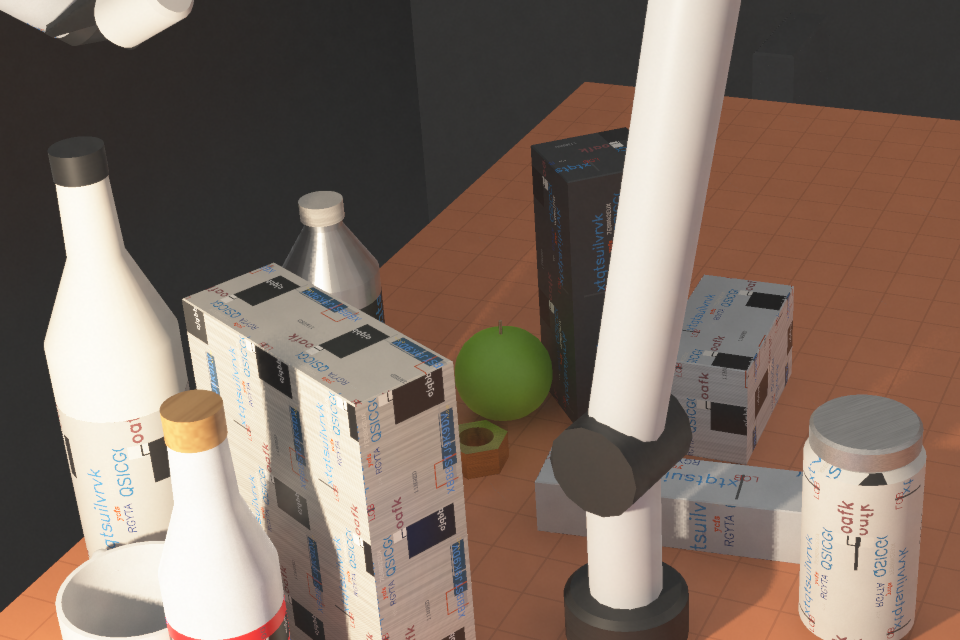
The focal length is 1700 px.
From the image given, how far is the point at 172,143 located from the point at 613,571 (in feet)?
2.339

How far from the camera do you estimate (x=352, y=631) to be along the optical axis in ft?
2.942

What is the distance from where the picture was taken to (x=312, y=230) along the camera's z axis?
114.0cm

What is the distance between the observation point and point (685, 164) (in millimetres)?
810

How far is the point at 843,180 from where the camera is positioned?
60.43 inches

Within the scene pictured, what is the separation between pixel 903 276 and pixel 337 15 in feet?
2.169

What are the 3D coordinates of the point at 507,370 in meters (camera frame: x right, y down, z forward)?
(0.019, 0.035, 1.172)

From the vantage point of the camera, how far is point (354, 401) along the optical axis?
81.0 cm

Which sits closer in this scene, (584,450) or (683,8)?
(683,8)

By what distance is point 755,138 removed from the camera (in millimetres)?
1633

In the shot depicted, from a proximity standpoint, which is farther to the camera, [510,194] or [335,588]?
[510,194]

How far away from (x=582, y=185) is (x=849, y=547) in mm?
307

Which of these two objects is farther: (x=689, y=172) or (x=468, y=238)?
(x=468, y=238)

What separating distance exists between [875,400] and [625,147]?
0.933 feet

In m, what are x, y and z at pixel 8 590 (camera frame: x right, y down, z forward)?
(-0.385, 0.221, 1.386)

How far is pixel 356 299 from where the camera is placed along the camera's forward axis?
114.6 centimetres

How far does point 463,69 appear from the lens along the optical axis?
10.891 feet
